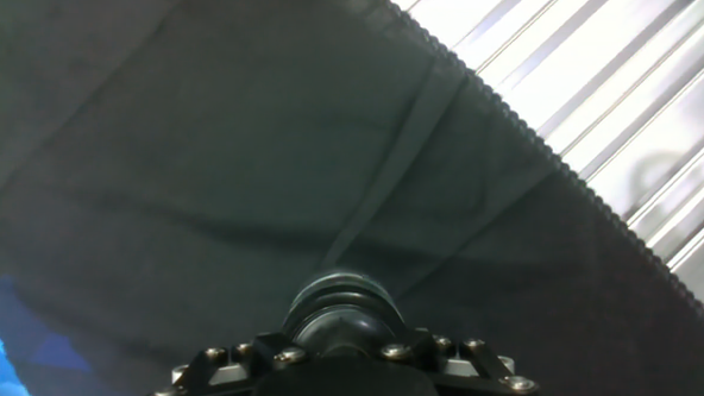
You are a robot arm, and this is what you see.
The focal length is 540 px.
Tell me the distance from the camera to pixel [43, 139]. (Unit: centimetres)
Answer:
34.9
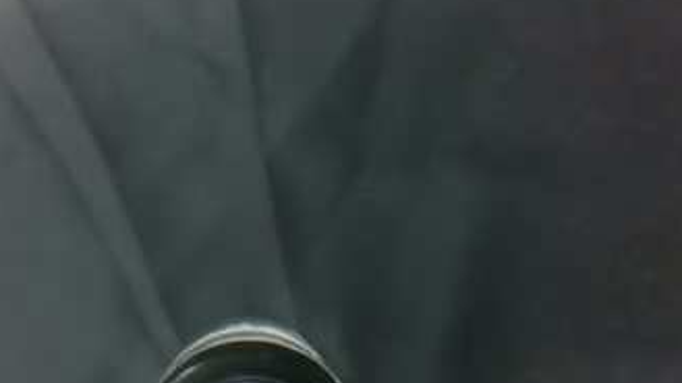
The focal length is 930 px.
Tell me the distance from the camera to pixel [48, 36]. (Unit: centimetres)
Answer:
35.0
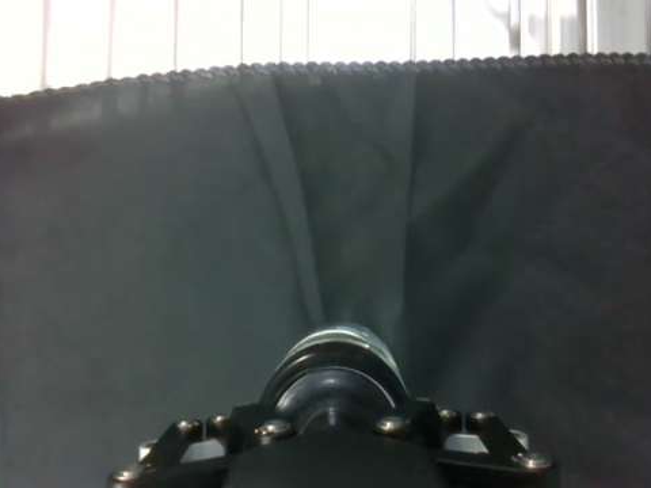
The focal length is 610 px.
Tell me the distance from the camera to pixel [407, 151]. (Unit: centimetres)
Answer:
35.5
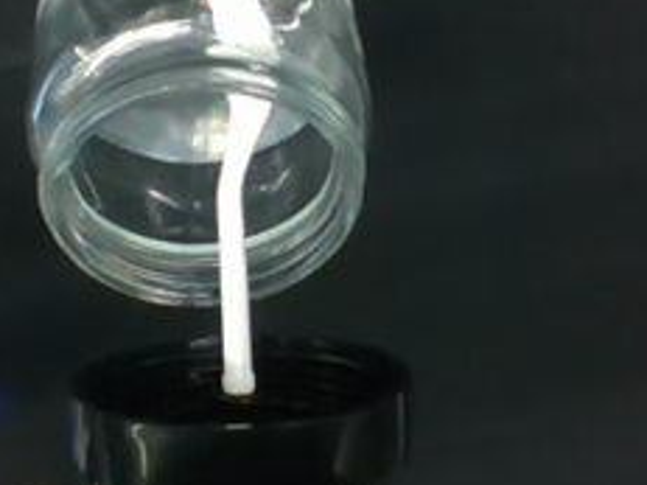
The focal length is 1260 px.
Tell me the distance from the camera to pixel [88, 323]. (Unit: centimetres)
Answer:
39.6
